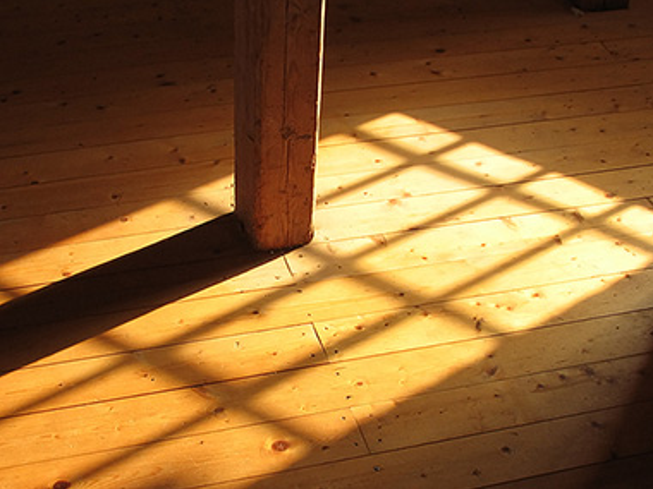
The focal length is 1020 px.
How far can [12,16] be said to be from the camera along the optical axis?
12.4 feet

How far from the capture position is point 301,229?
2737 mm

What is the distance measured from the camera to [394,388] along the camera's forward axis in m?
2.36

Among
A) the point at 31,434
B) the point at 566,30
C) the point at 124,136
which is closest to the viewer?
the point at 31,434

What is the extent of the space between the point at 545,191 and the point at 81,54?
1683mm

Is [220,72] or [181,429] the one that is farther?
[220,72]

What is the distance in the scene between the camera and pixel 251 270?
268 centimetres

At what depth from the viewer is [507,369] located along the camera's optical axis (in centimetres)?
243

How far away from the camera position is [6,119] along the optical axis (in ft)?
10.5

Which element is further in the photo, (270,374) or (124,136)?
(124,136)

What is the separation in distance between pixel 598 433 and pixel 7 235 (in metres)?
1.60

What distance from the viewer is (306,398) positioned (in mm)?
2313

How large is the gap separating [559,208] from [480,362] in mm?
727

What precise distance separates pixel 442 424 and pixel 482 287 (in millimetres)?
509

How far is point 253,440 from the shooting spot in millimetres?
2208

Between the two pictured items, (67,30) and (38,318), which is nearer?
(38,318)

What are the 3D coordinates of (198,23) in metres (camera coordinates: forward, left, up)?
(3.78, 0.48, 0.82)

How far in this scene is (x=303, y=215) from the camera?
2.71 metres

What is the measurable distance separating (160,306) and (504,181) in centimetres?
114

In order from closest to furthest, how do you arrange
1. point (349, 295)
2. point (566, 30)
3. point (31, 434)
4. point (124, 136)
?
point (31, 434), point (349, 295), point (124, 136), point (566, 30)

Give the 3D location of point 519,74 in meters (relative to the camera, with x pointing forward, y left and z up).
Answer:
(3.61, -0.68, 0.60)

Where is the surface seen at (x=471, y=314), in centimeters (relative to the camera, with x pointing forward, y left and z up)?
(258, -37, -18)

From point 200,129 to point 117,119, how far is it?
273 millimetres
